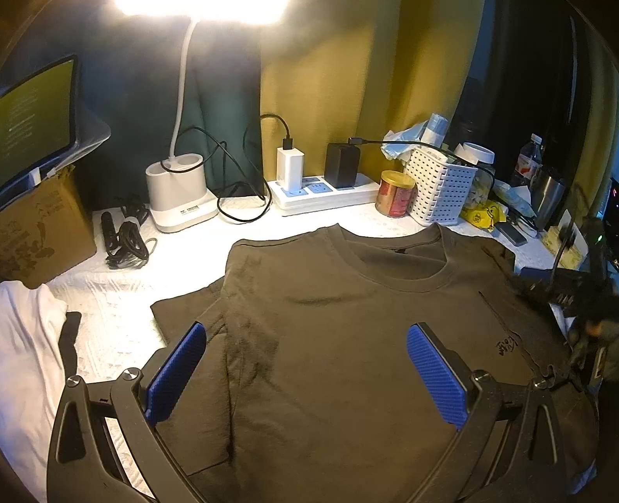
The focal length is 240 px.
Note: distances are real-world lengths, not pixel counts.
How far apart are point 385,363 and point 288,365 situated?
8.3cm

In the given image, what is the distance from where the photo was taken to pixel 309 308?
0.726 feet

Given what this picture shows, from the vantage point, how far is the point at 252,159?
351 mm

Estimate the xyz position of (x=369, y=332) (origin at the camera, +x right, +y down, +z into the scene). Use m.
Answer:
(0.055, 0.074, 0.206)

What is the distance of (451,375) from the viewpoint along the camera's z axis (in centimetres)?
6.4

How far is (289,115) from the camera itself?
306 mm

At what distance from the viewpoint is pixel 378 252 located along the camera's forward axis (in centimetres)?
28.5

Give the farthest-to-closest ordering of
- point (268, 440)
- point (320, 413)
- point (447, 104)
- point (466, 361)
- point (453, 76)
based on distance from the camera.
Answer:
1. point (447, 104)
2. point (453, 76)
3. point (466, 361)
4. point (320, 413)
5. point (268, 440)

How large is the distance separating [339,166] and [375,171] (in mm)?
110

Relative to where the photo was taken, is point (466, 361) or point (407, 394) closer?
point (407, 394)

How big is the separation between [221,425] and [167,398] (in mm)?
87

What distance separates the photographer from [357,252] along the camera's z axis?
11.12 inches

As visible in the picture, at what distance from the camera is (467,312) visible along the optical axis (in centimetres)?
22.9

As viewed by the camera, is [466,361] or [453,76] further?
[453,76]

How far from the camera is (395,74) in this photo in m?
0.311

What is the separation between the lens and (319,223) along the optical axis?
337mm

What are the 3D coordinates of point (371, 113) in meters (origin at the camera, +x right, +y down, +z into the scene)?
(0.104, -0.230, 0.343)

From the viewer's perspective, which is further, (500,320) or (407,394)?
(500,320)

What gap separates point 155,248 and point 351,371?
262 millimetres

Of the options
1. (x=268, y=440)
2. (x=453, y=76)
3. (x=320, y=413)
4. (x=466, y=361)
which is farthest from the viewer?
(x=453, y=76)

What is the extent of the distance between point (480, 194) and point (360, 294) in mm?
322

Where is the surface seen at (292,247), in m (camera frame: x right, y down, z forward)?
(-0.020, -0.004, 0.284)

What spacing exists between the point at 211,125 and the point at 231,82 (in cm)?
6.8
